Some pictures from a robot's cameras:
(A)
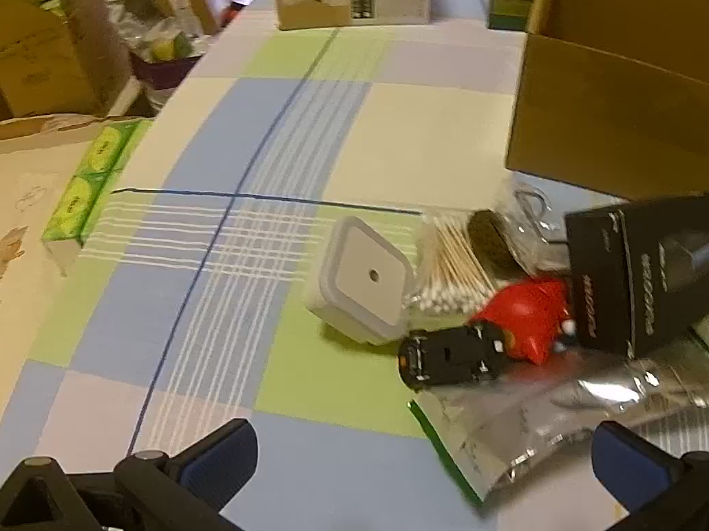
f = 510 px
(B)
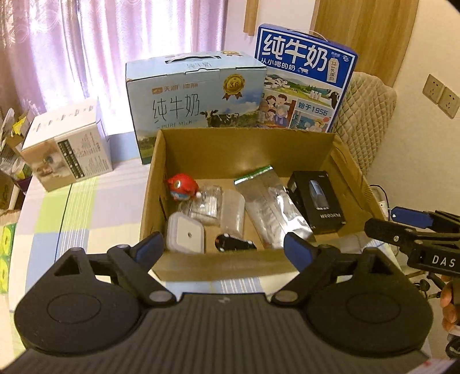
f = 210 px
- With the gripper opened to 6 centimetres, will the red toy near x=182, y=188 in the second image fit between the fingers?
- yes
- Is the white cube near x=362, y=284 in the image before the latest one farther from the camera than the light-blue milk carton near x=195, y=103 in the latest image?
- no
